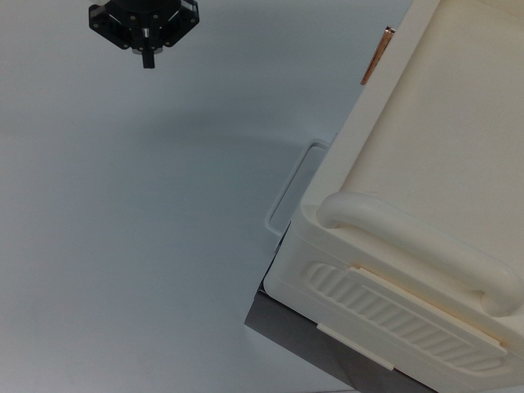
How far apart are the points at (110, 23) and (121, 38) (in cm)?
2.4
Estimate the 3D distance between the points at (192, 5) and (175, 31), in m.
0.04
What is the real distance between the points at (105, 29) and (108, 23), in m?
0.008
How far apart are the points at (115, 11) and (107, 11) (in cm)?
0.9
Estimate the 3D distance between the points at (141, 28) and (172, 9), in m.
0.04
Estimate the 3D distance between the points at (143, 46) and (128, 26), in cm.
3.9
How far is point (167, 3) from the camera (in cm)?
58.0
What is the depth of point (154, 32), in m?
0.61
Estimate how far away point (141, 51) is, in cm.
64.2
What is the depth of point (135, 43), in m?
0.63
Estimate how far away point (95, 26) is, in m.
0.59
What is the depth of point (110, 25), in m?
0.61
